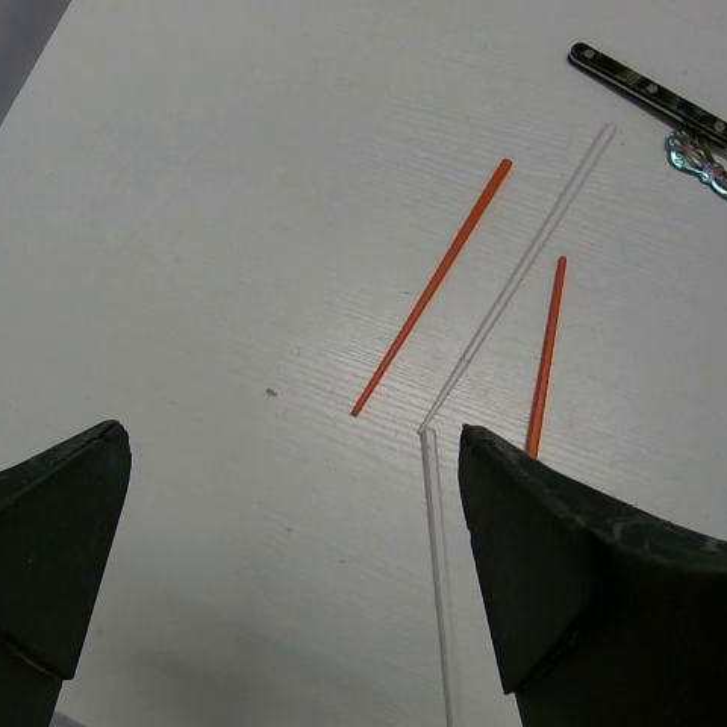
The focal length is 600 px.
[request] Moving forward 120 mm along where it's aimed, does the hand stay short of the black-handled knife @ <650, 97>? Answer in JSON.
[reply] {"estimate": true}
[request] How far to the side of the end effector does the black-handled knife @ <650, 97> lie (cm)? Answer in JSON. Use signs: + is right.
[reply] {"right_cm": 21.5}
